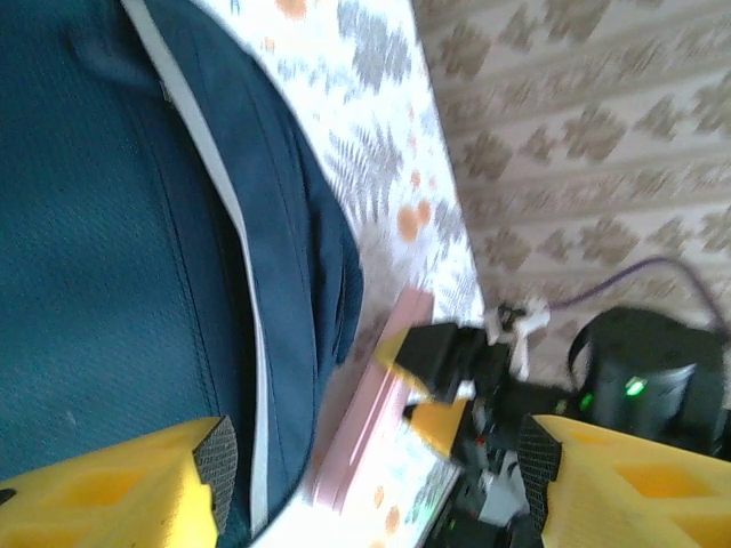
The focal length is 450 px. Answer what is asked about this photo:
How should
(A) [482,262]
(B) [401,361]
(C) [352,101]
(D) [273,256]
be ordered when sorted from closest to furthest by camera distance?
(D) [273,256] < (B) [401,361] < (C) [352,101] < (A) [482,262]

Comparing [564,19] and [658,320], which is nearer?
[658,320]

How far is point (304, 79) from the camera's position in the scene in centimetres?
36.6

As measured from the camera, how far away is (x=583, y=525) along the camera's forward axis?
0.220 feet

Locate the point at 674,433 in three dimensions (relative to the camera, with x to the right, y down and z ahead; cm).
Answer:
(17.5, 9.1, 25.3)

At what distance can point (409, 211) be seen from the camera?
19.22 inches

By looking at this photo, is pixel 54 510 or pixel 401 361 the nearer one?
pixel 54 510

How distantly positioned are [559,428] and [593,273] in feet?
1.963

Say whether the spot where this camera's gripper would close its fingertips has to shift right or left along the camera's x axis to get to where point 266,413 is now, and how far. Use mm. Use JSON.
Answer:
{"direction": "left", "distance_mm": 45}

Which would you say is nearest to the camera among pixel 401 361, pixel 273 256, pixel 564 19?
pixel 273 256

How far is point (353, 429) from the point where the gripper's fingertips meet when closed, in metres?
0.241

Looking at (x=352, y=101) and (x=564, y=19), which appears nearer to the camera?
(x=352, y=101)

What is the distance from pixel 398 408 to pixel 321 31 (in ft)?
1.099

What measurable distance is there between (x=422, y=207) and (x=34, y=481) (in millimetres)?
472

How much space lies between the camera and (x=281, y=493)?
0.205 m

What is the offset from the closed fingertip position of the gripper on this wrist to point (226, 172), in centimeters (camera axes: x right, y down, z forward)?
(-5.8, -7.5, 8.2)

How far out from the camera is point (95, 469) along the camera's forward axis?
71mm

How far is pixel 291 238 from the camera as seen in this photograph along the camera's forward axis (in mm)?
218

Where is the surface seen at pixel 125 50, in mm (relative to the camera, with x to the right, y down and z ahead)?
(-87, -79, 156)

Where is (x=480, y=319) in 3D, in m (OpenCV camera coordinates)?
(0.156, 0.063, 0.628)

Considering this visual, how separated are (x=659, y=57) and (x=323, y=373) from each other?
0.492m

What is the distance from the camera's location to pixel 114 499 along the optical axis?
0.227 ft

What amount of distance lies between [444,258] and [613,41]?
0.306 meters

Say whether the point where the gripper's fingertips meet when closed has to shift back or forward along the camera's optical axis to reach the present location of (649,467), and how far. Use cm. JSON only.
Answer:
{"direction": "back", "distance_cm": 2.4}

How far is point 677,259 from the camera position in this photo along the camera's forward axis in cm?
54.9

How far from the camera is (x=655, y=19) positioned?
1.524ft

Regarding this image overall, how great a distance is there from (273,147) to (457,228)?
15.89 inches
